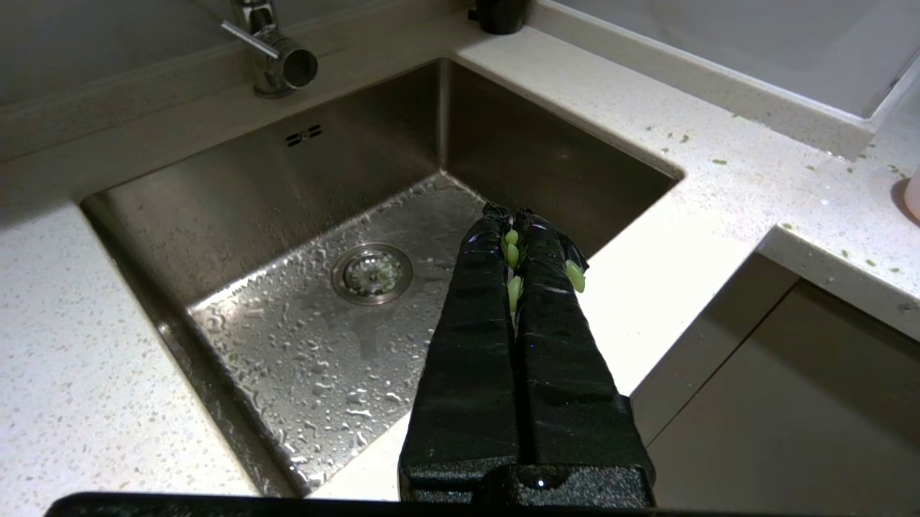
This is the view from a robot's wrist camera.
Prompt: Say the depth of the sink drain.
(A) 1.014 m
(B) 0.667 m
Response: B

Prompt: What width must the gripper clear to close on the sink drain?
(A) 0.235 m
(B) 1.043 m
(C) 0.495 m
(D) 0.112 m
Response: D

